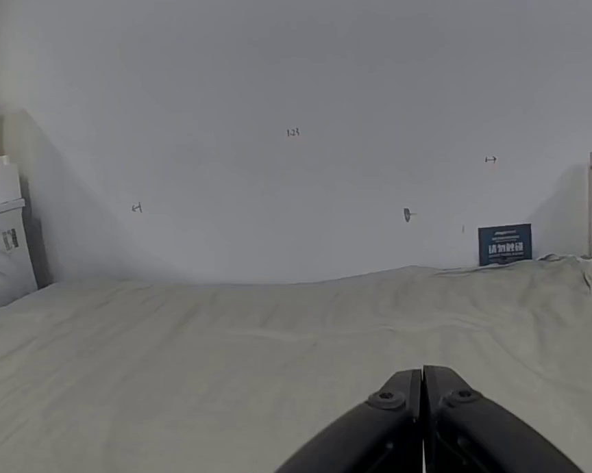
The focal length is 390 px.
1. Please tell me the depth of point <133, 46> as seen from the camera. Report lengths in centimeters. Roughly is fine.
Roughly 129cm
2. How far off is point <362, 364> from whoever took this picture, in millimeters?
Roughly 686mm
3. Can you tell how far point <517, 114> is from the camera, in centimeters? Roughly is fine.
Roughly 100cm
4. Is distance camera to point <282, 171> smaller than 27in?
No
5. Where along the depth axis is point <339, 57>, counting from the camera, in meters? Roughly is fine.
Roughly 1.11m
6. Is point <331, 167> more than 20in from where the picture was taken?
Yes
